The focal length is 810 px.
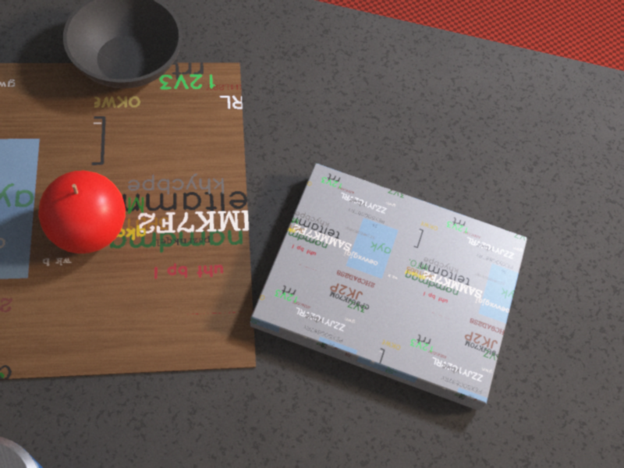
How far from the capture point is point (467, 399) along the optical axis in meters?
0.582

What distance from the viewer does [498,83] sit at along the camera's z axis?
741 mm

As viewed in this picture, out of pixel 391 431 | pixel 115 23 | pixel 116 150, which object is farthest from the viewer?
pixel 115 23

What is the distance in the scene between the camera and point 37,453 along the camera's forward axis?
552 millimetres

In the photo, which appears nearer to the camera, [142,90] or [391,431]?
[391,431]

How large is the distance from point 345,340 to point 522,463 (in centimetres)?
15.6

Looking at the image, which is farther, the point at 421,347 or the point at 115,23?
the point at 115,23

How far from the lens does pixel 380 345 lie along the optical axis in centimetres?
58.8

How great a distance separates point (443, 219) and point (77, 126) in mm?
312

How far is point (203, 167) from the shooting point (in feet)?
2.185

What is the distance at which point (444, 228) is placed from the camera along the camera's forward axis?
0.639m

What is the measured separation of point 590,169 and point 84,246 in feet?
1.419

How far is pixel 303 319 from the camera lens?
0.592 metres

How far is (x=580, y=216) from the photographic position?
2.244ft

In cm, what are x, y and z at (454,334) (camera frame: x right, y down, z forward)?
(10.6, 7.4, 59.8)

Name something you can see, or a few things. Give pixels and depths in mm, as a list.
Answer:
- bowl (122, 40): 712 mm
- box (393, 286): 611 mm

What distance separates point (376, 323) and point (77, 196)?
236 millimetres

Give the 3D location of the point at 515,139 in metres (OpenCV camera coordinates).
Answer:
(0.181, -0.084, 0.714)
